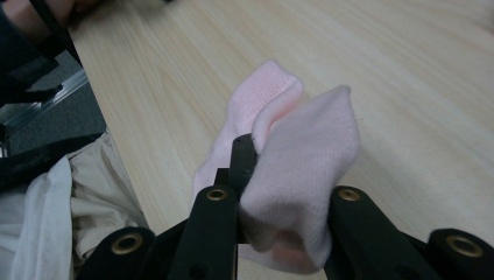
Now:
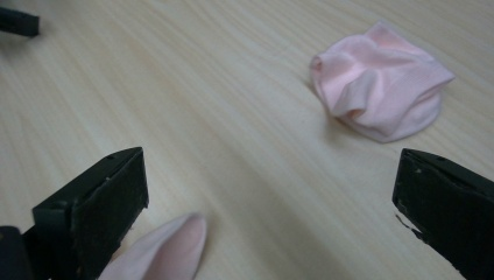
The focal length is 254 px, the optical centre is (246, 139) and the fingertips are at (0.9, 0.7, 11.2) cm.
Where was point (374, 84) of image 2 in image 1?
out of view
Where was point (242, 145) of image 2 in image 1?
[406, 95]
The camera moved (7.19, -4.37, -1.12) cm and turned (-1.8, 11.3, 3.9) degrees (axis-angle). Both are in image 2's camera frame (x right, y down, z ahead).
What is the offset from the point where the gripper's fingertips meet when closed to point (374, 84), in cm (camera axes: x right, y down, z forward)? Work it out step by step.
In image 1: out of view, so can't triangulate
Estimated depth ≈ 17.8 cm
Right of the camera = (x − centre x) × depth / focal length = (374 − 246) × 17.8 / 254 = 9.0 cm
Down from the camera = (y − centre y) × depth / focal length = (84 − 139) × 17.8 / 254 = -3.9 cm
From the fingertips = (right, down, depth) − fingertips = (9.0, -3.9, 17.8) − (0.9, 0.7, 11.2) = (8.1, -4.6, 6.6) cm
Between the fingers? no
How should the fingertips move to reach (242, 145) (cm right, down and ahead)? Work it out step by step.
In image 1: (406, 95)
Lens distortion: small
With the camera's turn undone = (406, 95) rotated by (1.8, -11.3, -3.9) degrees = (341, 83)
Shift in x = 341 − 242 = 99 px
Pixels from centre = 341 − 246 = 95 px
Depth = (focal length × move right − pixels from centre × move ahead) / shift = (254 × 7.19 − 95 × (-1.12)) / 99 = (1826.26 − (-106.4)) / 99 = 1932.66 / 99 = 19.5 cm
Right of the camera = (x − centre x) × depth / focal length = (242 − 246) × 19.5 / 254 = -0.3 cm
Down from the camera = (y − centre y) × depth / focal length = (145 − 139) × 19.5 / 254 = 0.5 cm
From the fingertips = (right, down, depth) − fingertips = (-0.3, 0.5, 19.5) − (0.9, 0.7, 11.2) = (-1.2, -0.2, 8.3) cm
Between the fingers? no
